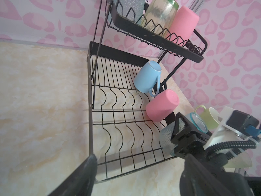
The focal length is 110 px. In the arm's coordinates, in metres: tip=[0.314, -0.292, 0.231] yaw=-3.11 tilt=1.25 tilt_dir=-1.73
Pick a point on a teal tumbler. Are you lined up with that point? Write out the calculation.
Teal tumbler: at (167, 135)
Where the gripper would land if lowered straight down: (91, 186)
Gap right in the picture: about 0.157 m
Gap up in the picture: about 0.104 m
Picture right, in the arm's axes = (cos(yaw), sin(yaw)) = (cos(-3.11), sin(-3.11)) = (-1.000, -0.032)
Picture up, in the arm's axes = (-sin(yaw), cos(yaw)) = (0.032, -1.000)
Move = gap right * picture right + gap up * picture up = 0.157 * (-1.000, -0.032) + 0.104 * (0.032, -1.000) = (-0.154, -0.109) m
Goal = tip + move = (0.314, -0.292) + (-0.154, -0.109) = (0.160, -0.401) m
Length of the move = sqrt((-0.154)^2 + (-0.109)^2) = 0.189 m
Lined up (within 0.02 m)? 0.189 >= 0.02, so no
